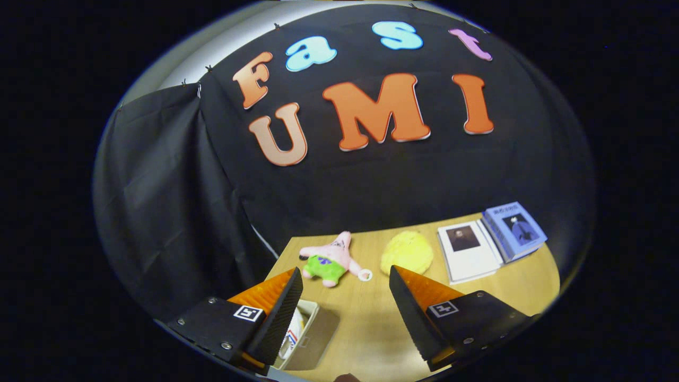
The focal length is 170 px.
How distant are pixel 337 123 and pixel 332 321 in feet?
2.602

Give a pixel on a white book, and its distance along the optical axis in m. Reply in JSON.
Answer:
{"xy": [468, 249], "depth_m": 0.441}

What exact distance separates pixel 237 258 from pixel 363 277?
2.730 feet

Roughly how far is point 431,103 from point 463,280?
0.703 metres

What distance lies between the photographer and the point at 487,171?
1.796 feet

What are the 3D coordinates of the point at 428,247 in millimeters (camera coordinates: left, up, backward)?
(-255, -172, -463)

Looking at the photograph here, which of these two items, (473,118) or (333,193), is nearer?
(473,118)

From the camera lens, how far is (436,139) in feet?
1.862

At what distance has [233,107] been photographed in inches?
27.97

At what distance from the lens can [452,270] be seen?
1.304ft

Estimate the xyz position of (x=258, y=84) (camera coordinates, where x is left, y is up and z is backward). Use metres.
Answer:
(0.431, 0.652, -0.609)

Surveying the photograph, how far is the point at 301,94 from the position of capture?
1.987 ft

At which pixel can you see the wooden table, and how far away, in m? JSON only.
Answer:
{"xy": [382, 323], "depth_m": 0.347}

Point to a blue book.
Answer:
(514, 229)

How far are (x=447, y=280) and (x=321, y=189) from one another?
687 millimetres

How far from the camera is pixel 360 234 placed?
0.769 m

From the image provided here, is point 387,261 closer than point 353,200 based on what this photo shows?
Yes

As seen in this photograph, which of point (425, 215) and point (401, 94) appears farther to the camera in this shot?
point (425, 215)

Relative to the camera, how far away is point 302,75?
556 mm

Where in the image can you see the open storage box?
(310, 334)

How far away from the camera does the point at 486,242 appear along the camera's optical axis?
42.5cm
